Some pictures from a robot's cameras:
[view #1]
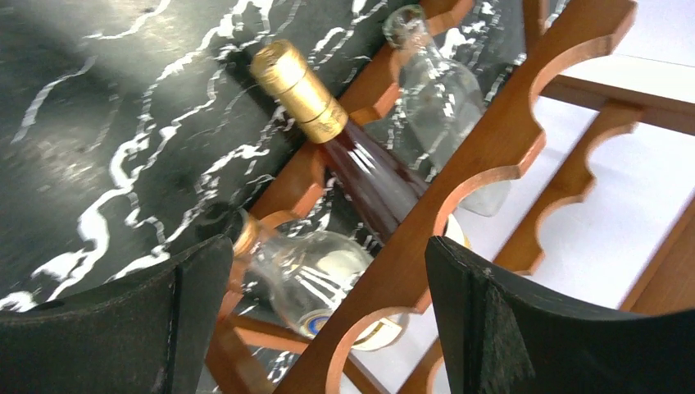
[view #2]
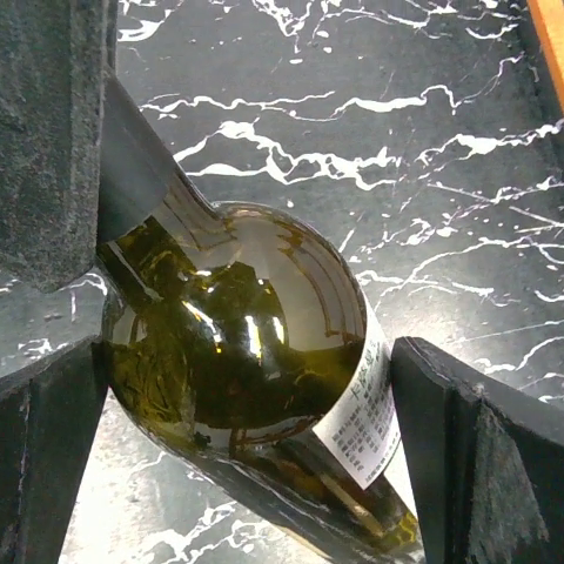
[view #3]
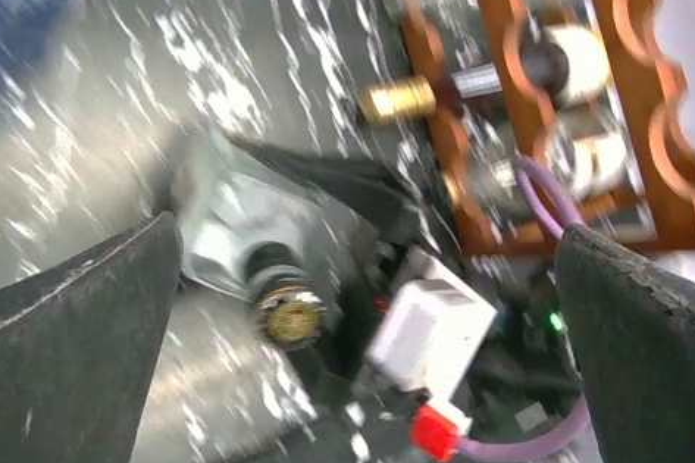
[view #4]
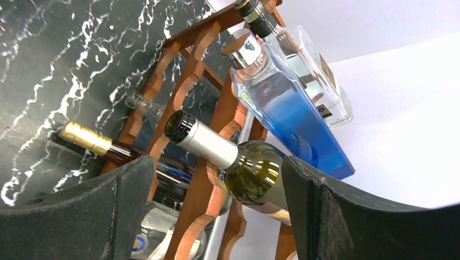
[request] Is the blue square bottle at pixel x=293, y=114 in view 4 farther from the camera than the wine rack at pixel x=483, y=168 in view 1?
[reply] Yes.
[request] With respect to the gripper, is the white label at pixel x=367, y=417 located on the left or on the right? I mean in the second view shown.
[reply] Right.
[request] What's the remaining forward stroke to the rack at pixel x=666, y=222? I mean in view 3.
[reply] 0.167 metres.
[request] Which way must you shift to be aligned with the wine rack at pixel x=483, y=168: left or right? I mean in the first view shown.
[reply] Right.
